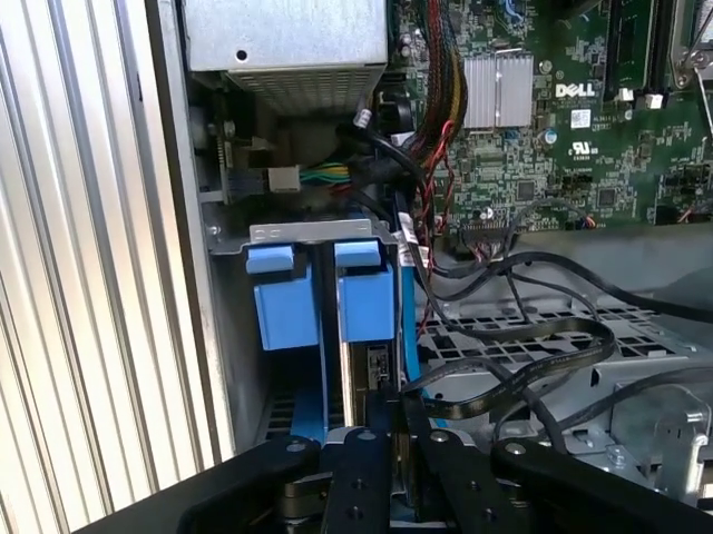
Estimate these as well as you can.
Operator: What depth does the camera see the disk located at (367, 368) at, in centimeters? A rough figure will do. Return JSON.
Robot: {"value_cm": 18}
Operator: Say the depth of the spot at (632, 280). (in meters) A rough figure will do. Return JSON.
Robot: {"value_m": 0.33}
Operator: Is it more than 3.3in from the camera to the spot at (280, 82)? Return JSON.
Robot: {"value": true}
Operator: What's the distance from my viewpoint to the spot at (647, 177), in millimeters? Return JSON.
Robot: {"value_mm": 303}
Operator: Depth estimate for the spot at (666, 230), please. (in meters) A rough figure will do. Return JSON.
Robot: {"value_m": 0.32}
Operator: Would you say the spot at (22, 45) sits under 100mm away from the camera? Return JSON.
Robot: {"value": false}
